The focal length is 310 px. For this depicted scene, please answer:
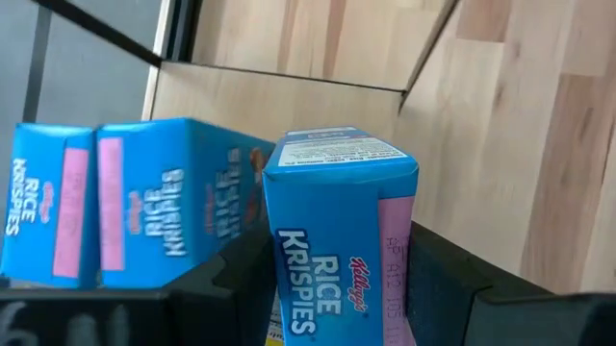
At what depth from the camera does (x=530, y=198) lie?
9.73 inches

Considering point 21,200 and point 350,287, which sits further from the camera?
point 21,200

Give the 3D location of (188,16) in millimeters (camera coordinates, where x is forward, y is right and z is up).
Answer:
(291, -115, 150)

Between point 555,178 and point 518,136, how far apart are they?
1.69 inches

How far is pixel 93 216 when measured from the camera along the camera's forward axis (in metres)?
0.133

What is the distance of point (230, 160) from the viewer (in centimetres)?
14.6

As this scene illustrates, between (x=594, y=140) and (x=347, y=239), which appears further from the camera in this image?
(x=594, y=140)

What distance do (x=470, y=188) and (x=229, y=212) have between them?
0.667 feet

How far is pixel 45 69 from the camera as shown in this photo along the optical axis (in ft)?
4.443

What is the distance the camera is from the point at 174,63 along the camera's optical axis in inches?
10.05

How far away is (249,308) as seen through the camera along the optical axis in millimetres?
66

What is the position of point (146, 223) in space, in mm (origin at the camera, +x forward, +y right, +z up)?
(121, -64, -19)

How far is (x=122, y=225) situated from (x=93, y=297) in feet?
0.333

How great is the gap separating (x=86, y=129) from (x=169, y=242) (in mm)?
61

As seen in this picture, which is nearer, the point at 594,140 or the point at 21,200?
the point at 21,200

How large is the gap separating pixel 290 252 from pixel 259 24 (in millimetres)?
266

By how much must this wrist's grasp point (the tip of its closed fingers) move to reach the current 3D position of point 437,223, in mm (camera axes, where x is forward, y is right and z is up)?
(151, 97, -21)

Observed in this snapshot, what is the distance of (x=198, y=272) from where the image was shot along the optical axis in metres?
0.065

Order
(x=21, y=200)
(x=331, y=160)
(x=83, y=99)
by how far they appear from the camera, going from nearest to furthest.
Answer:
(x=331, y=160), (x=21, y=200), (x=83, y=99)

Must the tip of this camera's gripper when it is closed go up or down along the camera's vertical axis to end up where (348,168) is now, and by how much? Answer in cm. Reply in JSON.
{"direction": "up", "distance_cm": 2.1}

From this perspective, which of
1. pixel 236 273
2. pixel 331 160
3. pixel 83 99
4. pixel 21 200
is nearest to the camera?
pixel 236 273

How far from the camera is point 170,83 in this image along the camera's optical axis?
0.840 feet

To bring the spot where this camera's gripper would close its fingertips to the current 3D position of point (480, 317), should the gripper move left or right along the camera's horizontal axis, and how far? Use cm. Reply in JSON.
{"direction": "right", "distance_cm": 2.2}

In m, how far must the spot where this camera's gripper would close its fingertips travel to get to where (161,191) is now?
0.070

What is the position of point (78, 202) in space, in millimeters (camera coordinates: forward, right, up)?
(129, -97, -11)

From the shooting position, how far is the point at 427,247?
79 mm

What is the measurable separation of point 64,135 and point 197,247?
0.247 feet
